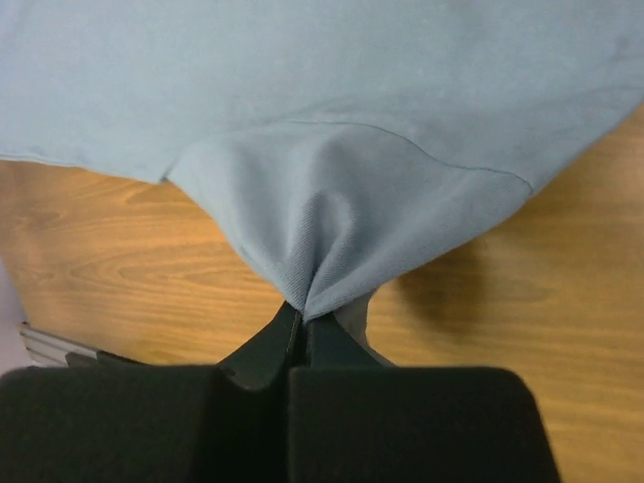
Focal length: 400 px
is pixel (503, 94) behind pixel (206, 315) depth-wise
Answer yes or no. No.
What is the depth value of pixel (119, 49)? About 28.8 centimetres.
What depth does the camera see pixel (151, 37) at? About 26.6 centimetres.
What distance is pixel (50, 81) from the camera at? About 35.2 centimetres.
